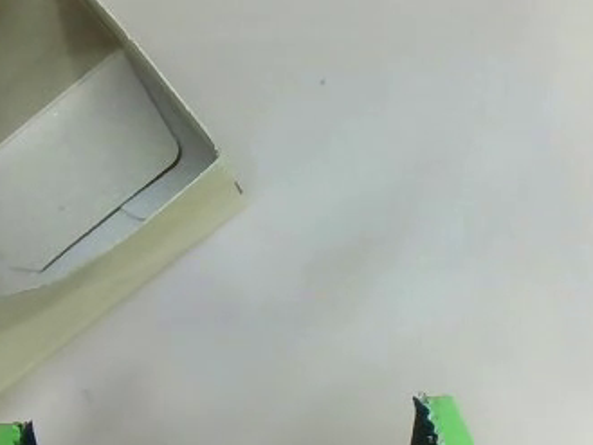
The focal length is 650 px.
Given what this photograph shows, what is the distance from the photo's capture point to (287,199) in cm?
24.7

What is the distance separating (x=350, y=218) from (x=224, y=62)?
0.079m

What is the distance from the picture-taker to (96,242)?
246mm

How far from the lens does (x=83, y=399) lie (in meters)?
0.239

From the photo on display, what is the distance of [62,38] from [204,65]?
61 mm

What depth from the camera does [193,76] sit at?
0.832 feet

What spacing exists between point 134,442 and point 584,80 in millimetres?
233

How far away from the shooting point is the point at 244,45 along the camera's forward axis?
0.254 m

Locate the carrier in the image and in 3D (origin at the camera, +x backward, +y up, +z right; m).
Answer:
(26, 157), at (-0.251, 0.028, -0.110)

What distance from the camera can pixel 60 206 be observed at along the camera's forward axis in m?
0.248

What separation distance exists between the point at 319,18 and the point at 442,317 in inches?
4.97

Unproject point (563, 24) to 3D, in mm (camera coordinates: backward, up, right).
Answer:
(-254, 84, 114)

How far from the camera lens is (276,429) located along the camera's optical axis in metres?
0.237

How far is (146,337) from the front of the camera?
0.242 meters

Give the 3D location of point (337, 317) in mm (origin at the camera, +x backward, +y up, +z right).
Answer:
(-241, -35, 16)
